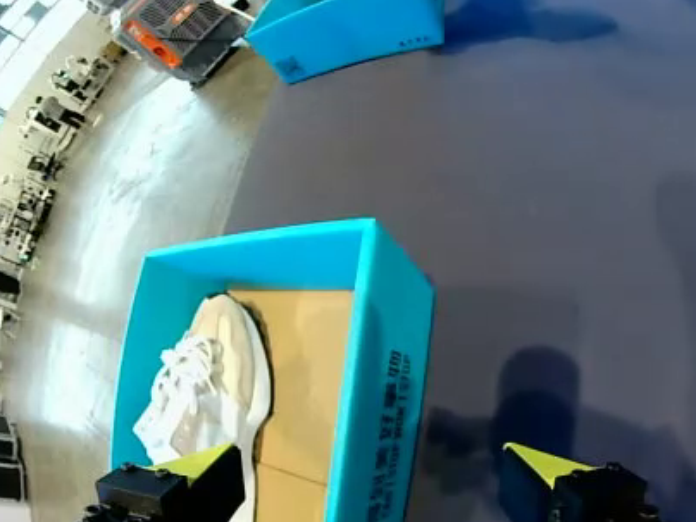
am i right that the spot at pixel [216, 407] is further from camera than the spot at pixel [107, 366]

no

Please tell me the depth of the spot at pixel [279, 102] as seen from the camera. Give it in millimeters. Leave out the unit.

628

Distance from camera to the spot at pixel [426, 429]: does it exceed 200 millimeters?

yes

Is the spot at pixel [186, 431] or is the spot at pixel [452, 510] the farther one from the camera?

spot at pixel [186, 431]

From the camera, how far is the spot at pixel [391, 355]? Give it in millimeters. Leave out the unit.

259

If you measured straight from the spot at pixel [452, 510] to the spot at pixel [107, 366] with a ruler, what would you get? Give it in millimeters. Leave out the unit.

2593

